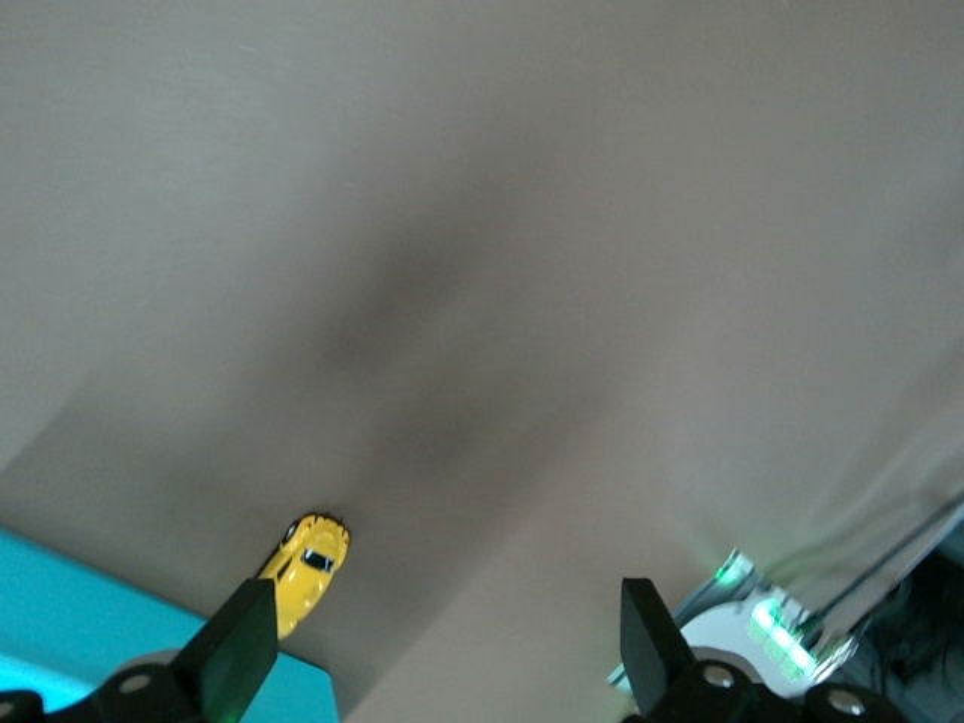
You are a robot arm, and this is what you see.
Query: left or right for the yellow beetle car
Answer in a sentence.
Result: Measured against the claw, the yellow beetle car lies left.
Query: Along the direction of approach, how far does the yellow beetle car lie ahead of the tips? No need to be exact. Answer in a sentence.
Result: Ignoring sideways offset, the yellow beetle car is ahead of the fingertips along the tool axis by 26 centimetres.
